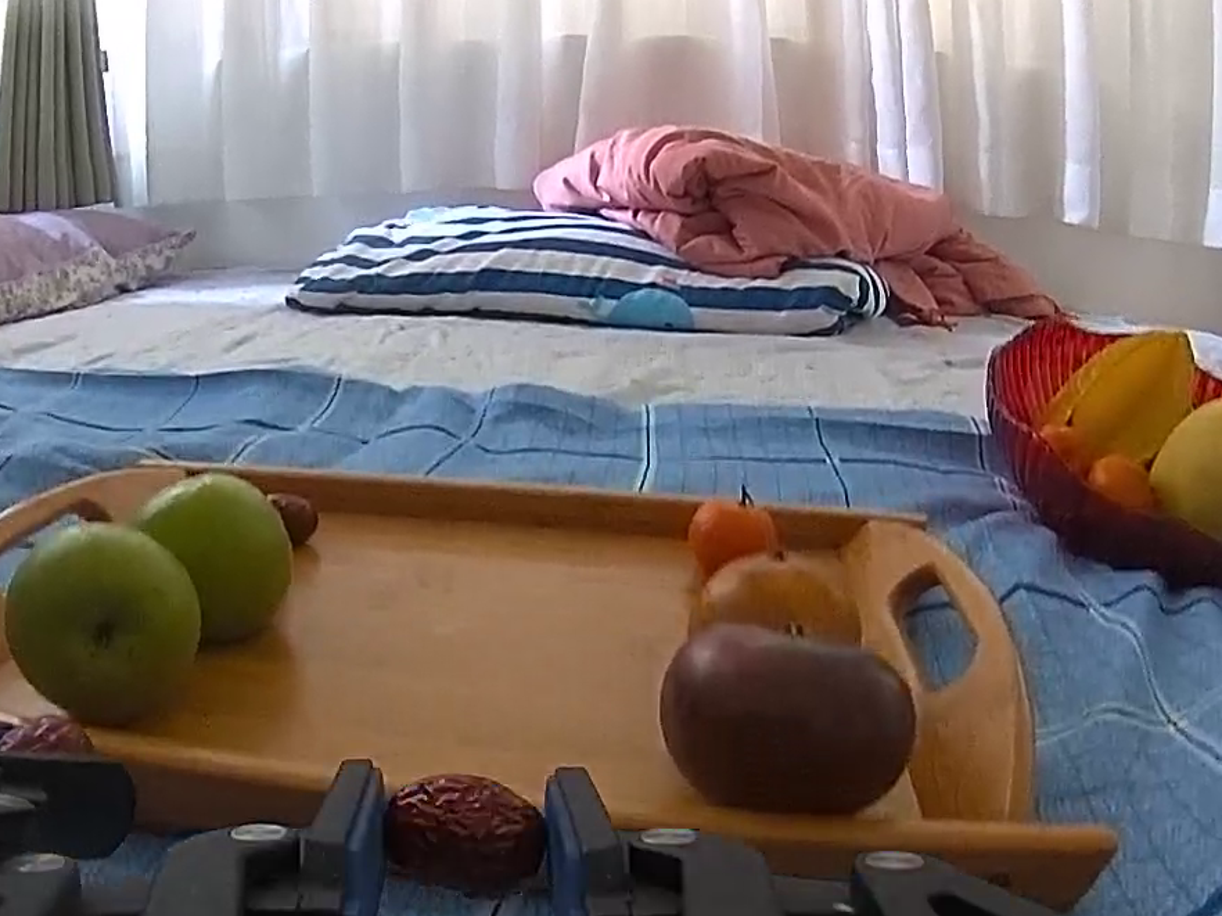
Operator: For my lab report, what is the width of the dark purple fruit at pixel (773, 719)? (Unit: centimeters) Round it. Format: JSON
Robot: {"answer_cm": 4}
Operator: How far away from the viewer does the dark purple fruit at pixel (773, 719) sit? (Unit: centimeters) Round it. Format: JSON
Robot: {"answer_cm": 23}
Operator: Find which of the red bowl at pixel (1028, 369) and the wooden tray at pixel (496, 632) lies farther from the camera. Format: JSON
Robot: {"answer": "red bowl"}
